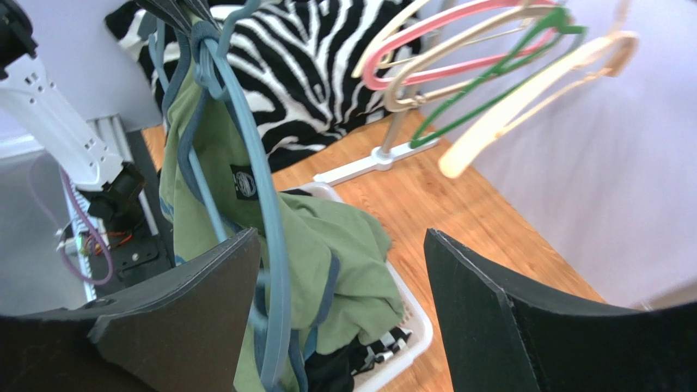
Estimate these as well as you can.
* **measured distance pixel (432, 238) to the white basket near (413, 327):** 0.46m
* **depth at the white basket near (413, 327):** 0.55m
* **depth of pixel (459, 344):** 0.11m
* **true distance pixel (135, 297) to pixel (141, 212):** 0.66m
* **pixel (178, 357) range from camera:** 0.08m
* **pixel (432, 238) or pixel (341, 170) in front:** Pixel (432, 238)
